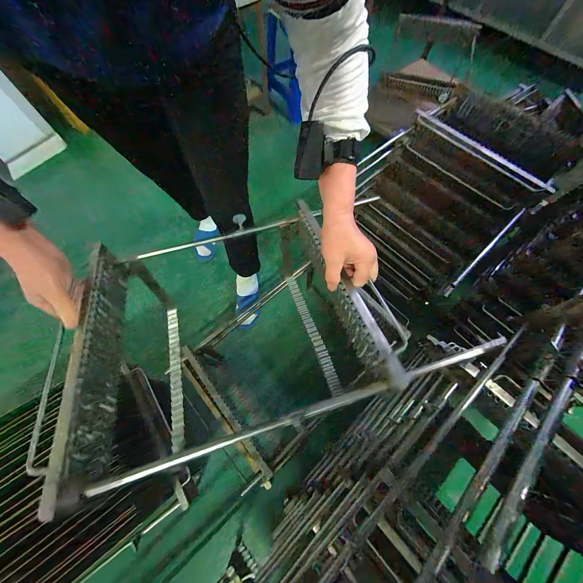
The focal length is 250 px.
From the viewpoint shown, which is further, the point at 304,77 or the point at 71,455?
the point at 304,77

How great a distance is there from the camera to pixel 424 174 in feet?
2.538

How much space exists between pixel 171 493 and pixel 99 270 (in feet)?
1.889

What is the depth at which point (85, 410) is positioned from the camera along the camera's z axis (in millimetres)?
333

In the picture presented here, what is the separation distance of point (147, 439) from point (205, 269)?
71.1 centimetres

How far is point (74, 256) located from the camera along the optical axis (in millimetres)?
435

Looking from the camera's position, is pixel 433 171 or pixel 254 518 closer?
pixel 433 171

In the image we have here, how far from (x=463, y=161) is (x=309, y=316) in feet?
1.974

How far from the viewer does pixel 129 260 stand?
530mm

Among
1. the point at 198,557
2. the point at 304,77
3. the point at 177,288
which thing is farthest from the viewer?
the point at 177,288

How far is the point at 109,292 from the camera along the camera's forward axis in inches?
17.98

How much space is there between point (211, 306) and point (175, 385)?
0.598m

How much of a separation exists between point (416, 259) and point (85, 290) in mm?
856

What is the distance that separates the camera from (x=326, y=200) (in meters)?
0.382

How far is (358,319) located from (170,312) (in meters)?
0.498

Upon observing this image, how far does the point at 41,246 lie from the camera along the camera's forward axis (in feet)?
1.220

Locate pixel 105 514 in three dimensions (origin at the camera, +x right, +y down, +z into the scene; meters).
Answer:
(-0.390, 0.468, 0.522)

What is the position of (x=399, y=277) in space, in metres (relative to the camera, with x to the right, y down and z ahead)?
(0.368, -0.048, 0.850)

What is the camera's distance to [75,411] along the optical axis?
0.321 meters

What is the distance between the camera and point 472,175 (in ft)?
2.202

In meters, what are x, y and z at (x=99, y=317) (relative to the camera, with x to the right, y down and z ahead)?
(-0.319, 0.043, 0.413)

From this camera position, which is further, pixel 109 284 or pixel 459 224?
pixel 459 224

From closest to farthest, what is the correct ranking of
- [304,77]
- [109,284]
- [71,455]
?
[71,455] → [304,77] → [109,284]
